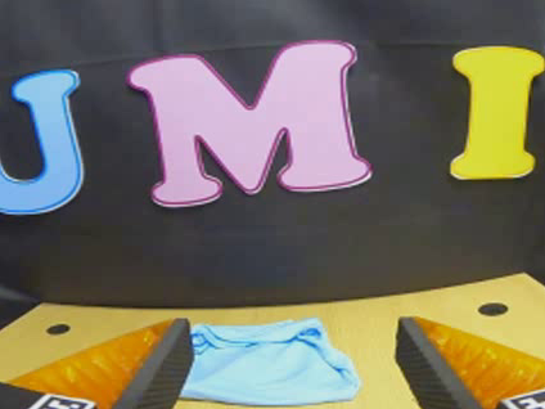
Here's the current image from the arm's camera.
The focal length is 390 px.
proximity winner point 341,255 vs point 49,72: point 49,72
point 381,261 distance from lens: 73.3 centimeters
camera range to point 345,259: 73.0 centimeters
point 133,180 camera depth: 65.0 centimeters
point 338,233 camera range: 70.1 centimeters
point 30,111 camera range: 58.3 centimeters
